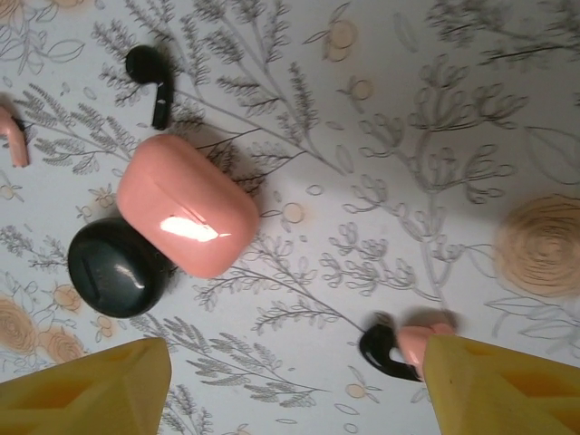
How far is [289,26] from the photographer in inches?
5.08

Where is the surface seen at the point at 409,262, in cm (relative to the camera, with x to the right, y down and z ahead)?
(4.7, 1.8, 14.1)

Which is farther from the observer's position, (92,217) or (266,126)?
(92,217)

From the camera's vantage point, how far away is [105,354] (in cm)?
8.0

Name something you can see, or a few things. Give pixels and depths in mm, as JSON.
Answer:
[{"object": "black disc", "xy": [113, 266], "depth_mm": 156}, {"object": "pink case", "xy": [188, 205], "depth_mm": 137}]

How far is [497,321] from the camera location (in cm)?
13.9

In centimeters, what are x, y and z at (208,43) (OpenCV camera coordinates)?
(-3.3, -6.9, 13.9)

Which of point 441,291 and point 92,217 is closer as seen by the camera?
point 441,291

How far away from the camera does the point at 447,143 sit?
12.6 cm

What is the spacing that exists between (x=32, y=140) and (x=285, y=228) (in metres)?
0.137

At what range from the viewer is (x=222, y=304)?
6.75 inches

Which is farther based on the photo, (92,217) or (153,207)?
(92,217)

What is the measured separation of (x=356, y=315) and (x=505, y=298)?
59 mm

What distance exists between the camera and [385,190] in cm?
13.6

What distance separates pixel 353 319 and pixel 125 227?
0.109 m

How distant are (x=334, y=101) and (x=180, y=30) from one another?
0.069 meters

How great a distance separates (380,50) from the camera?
0.405 feet

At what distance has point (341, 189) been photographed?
141 mm
